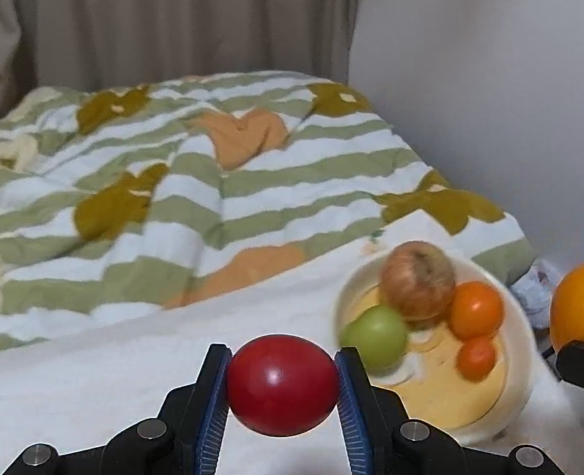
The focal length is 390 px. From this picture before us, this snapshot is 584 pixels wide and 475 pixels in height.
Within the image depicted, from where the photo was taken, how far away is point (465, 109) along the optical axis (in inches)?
35.49

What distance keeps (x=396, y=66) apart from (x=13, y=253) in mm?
1125

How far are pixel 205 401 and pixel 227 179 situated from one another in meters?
0.747

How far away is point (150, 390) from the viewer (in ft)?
0.934

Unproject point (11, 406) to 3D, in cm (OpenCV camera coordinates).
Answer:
(-24.5, 14.4, 24.9)

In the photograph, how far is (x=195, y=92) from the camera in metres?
1.059

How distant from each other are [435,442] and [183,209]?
60.1 centimetres

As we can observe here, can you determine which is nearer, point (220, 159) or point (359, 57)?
point (220, 159)

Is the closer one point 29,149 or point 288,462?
point 288,462

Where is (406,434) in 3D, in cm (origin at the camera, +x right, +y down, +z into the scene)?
(2.3, 4.0, 6.9)

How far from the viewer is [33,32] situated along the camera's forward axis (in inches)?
34.86

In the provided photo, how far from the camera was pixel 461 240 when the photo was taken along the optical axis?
1.923ft

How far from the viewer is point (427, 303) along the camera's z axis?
0.308 meters

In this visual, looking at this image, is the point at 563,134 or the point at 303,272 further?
the point at 563,134

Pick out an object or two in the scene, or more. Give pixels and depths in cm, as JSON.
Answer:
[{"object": "red tomato-like fruit", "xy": [282, 385], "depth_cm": 9.6}, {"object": "bowl", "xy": [519, 377], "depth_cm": 29.0}, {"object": "white cloth", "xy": [96, 377], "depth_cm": 28.6}]

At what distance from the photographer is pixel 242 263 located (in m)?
0.601

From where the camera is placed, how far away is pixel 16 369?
276 mm

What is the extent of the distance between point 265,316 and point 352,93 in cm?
96.5
